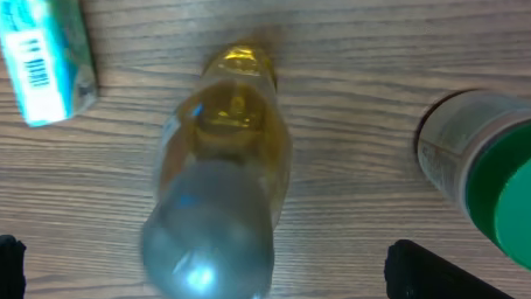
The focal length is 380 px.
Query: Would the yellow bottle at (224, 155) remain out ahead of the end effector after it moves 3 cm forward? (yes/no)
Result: No
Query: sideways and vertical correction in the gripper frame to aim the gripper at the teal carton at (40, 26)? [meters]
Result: Left by 0.089 m / up by 0.034 m
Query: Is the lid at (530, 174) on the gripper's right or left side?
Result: Right
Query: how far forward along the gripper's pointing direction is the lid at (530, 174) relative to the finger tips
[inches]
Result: 2.2 in
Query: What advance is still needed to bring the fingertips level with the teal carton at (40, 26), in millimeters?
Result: 119 mm
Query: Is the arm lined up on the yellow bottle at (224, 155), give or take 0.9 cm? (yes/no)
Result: No
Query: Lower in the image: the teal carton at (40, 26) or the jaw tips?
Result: The jaw tips
